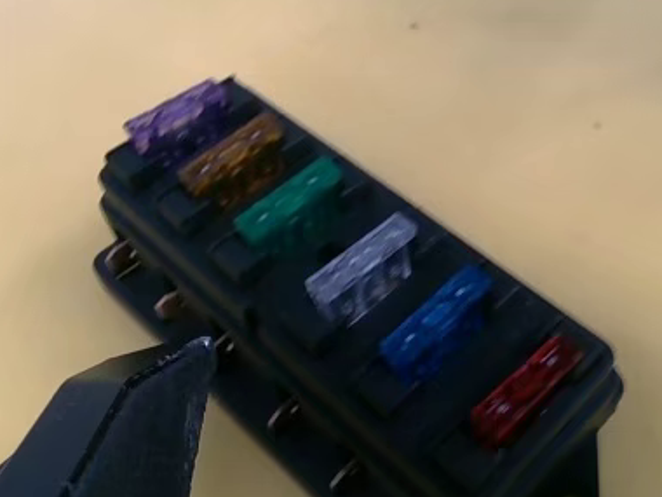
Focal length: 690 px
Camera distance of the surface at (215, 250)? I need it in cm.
The depth is 13.1 centimeters.
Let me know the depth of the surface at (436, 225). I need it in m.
About 0.134 meters.
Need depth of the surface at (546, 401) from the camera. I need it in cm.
Estimated at 10.4 centimeters.
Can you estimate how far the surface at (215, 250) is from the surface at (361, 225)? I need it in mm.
Roughly 28 millimeters.
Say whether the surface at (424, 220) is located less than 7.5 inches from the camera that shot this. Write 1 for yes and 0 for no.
1
